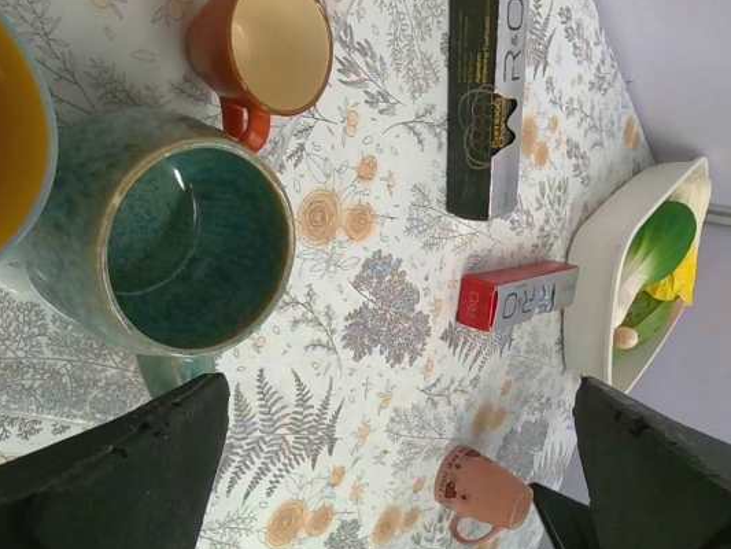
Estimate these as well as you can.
L/R of the blue mug @ column 157, row 246 w.r.t. gripper	Left
the orange mug @ column 258, row 44 sideways correction	Left by 7 cm
fingertip plane to the blue mug @ column 157, row 246	14 cm
the orange mug @ column 258, row 44 depth	27 cm
